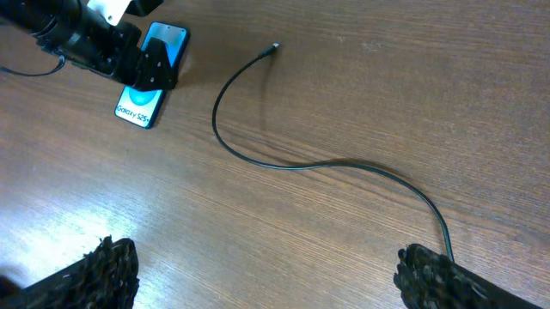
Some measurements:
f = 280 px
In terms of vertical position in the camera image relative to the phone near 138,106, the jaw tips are further down.
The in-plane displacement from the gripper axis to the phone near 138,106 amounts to 20.0cm left and 3.6cm down.
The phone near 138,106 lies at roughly 41.1cm from the camera.
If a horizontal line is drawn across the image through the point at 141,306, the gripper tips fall above it.
